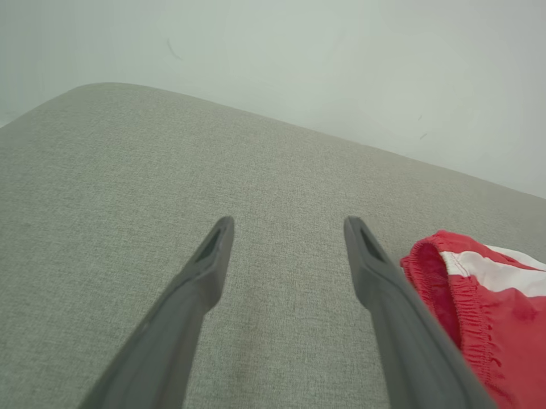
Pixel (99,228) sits 0.21 metres from the camera.
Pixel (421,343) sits 0.06 metres from the camera.
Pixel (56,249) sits 0.19 metres from the camera.
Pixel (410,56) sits 0.50 metres from the camera.
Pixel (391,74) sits 0.53 metres from the camera.
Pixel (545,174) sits 0.64 metres from the camera.
